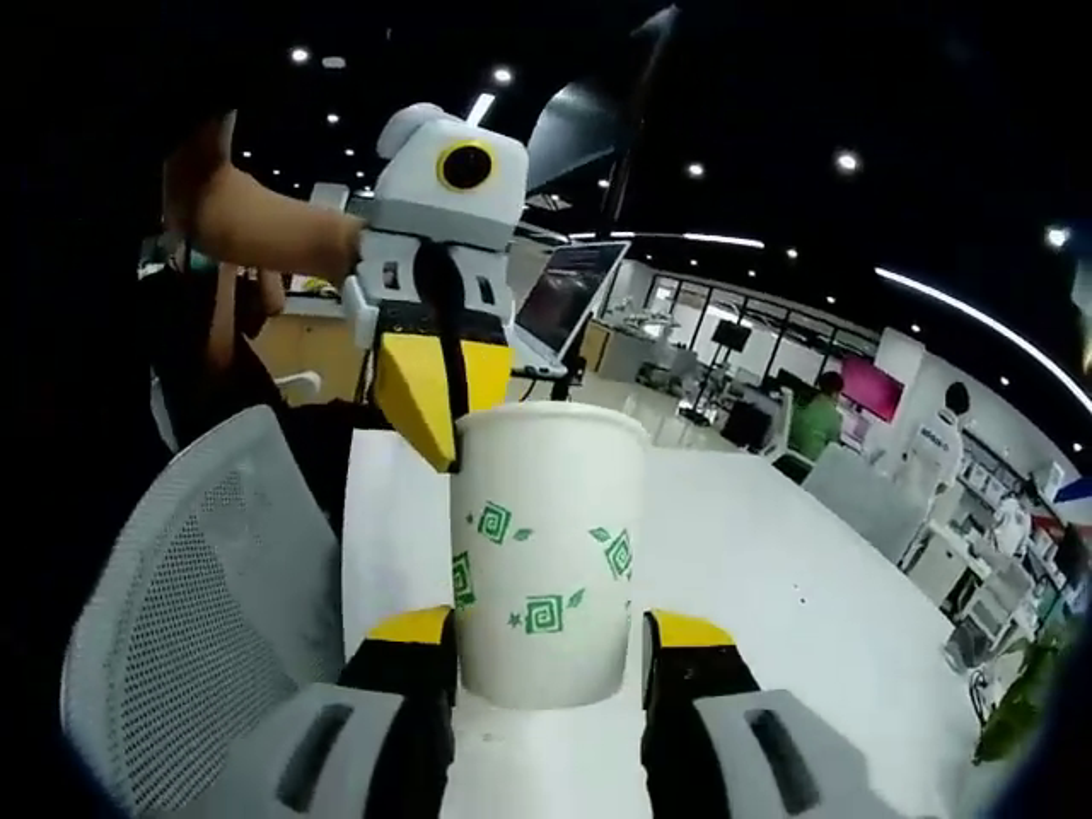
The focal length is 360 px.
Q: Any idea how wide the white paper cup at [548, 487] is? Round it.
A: 2 inches
